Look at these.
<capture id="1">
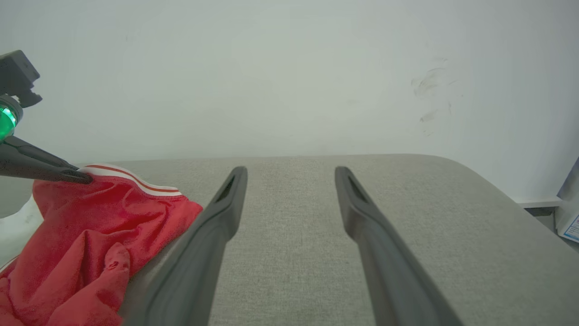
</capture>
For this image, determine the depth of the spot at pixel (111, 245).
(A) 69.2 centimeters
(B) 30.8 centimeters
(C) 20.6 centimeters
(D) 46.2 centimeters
(C)
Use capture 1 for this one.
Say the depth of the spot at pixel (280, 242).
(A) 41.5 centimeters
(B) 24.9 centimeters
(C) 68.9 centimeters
(B)
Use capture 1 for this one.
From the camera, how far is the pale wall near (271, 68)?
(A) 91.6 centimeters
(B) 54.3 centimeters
(B)
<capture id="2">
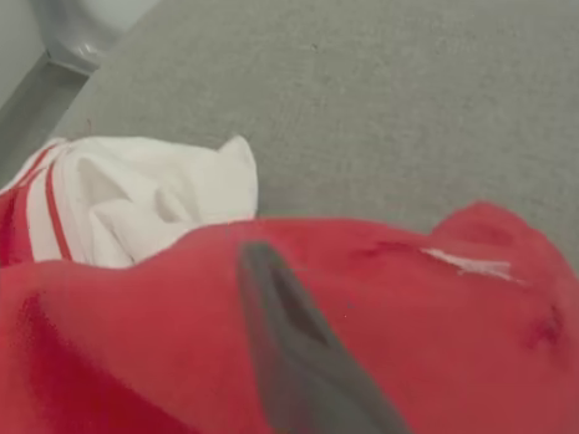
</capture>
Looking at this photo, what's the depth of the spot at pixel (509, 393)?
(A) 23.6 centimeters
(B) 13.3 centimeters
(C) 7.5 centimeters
(B)
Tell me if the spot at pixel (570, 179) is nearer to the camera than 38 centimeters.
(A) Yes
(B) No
(A)
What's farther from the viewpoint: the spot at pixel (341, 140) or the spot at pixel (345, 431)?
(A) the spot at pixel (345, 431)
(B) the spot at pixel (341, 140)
(B)
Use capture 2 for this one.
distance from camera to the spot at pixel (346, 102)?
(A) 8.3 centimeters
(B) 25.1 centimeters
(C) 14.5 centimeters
(B)
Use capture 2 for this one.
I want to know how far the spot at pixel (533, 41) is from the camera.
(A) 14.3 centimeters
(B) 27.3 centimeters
(B)
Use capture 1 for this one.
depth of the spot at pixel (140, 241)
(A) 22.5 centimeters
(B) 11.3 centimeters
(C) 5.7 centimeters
(A)
